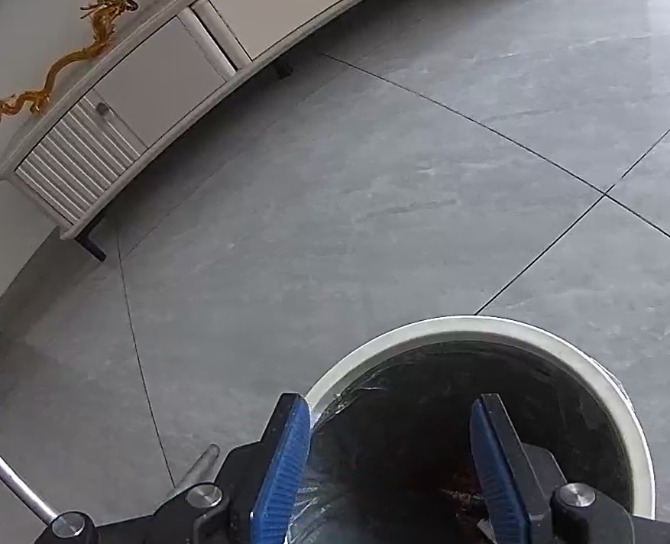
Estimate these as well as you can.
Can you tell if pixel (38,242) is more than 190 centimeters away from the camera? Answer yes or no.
No
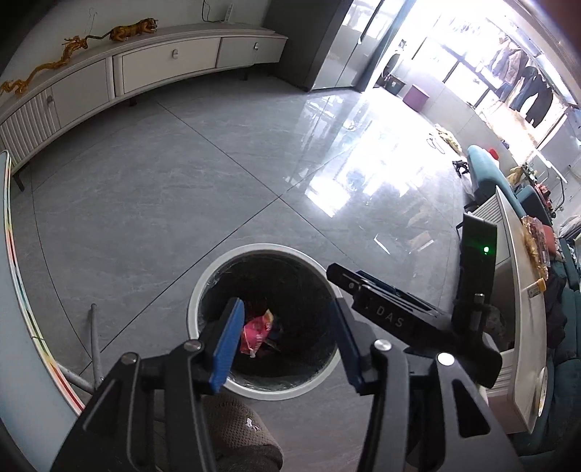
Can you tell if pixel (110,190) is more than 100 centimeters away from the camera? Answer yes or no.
No
